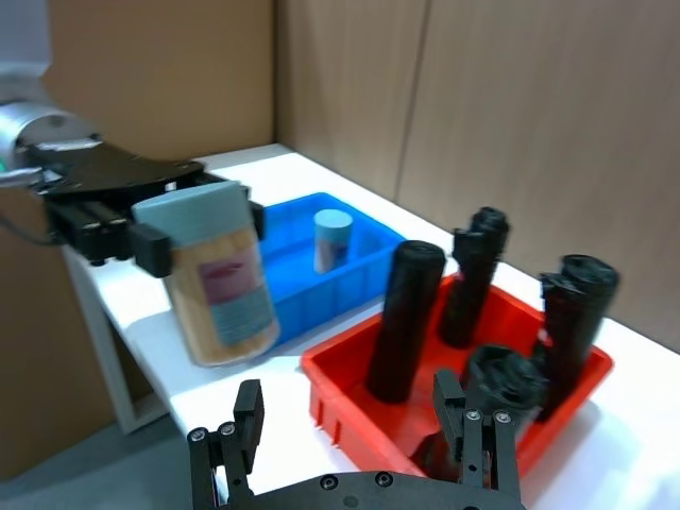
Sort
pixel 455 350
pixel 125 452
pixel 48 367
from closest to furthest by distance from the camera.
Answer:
pixel 455 350 < pixel 48 367 < pixel 125 452

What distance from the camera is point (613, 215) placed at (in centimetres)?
51.1

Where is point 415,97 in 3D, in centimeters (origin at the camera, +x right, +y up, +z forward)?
(12.5, 25.4, 66.9)

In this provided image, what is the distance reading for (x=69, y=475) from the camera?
3.056ft

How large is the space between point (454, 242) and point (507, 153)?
0.244 m

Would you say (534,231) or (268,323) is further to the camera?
(534,231)

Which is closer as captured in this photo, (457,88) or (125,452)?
(457,88)

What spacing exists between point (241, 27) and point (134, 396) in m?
0.886

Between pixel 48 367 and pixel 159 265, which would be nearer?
pixel 159 265

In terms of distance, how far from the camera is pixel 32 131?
0.244 m

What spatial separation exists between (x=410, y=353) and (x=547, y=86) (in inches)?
15.36

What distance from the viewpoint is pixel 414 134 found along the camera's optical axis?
694 millimetres

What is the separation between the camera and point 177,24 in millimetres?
730

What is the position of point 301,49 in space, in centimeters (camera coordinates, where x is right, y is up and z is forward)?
(-7.3, 40.9, 82.5)

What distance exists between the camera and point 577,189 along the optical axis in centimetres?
53.3

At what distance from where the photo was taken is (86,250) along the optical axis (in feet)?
0.563

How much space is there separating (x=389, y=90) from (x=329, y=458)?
577mm

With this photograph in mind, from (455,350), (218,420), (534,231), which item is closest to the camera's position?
(218,420)

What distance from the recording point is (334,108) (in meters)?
0.813

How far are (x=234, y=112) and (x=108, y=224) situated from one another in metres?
0.779

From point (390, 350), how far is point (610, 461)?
22.5 cm

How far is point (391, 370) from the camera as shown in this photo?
0.378 meters

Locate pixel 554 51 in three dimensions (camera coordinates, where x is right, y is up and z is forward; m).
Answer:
(0.262, 0.248, 0.502)
